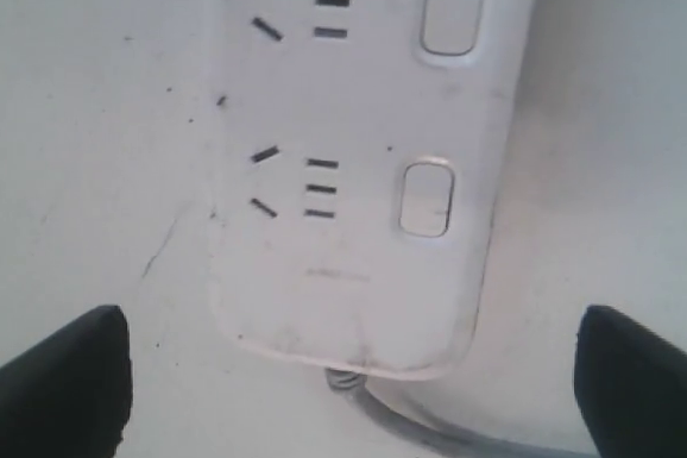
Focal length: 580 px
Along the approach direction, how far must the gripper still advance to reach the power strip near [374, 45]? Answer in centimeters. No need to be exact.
3
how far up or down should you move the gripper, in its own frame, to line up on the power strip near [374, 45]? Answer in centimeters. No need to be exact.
up 6
